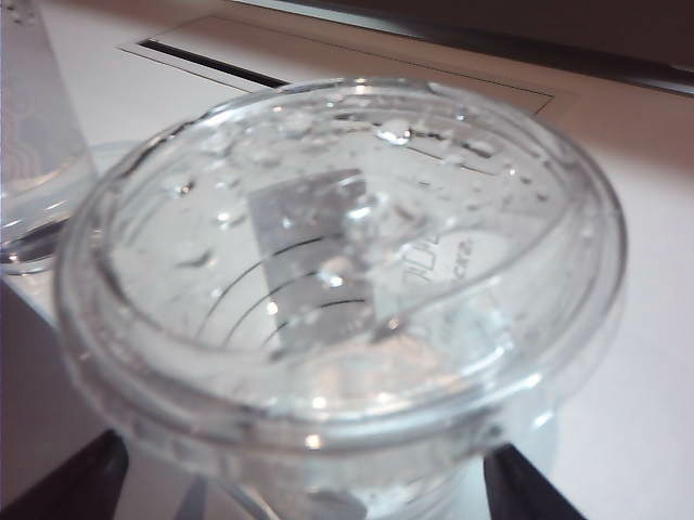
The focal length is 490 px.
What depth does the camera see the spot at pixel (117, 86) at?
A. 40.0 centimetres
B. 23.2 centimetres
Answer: A
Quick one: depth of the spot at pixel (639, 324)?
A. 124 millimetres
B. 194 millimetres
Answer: B
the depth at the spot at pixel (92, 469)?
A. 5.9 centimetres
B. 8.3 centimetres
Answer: B
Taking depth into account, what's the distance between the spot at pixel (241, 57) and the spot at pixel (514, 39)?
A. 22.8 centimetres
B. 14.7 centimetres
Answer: A
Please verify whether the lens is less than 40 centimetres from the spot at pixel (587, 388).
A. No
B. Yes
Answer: B
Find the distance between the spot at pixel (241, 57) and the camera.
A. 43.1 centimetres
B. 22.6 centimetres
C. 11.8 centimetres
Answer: A
